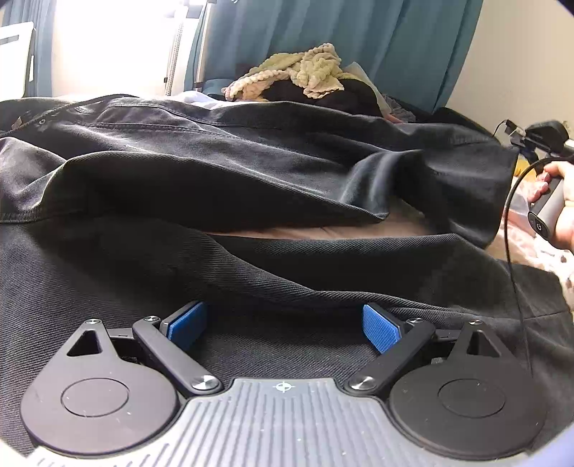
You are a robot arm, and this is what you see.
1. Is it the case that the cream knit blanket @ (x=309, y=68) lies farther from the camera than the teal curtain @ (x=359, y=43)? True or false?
False.
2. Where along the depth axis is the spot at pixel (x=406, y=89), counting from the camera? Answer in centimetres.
~141.8 centimetres.
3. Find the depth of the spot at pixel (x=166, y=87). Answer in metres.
~1.021 metres.
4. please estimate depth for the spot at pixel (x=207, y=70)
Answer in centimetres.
~115.4 centimetres.
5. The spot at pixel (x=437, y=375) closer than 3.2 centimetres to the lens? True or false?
False.
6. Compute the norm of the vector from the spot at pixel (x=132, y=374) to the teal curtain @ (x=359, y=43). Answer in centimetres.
~166.8 centimetres.
